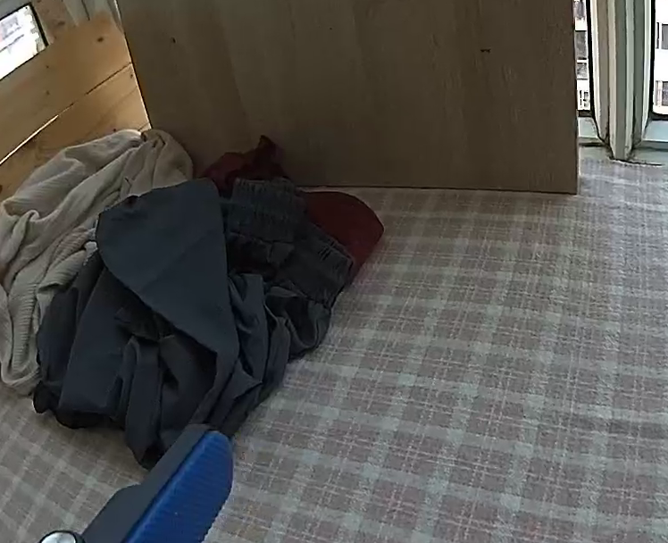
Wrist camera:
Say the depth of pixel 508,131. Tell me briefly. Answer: Close to 0.483 m.
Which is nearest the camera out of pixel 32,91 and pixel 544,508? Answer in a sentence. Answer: Pixel 544,508 is nearer the lens.
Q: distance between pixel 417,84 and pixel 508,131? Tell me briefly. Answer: Just about 0.097 m.
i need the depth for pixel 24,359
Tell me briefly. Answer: 0.544 m.
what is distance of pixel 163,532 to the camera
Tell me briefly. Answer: Roughly 0.085 m.
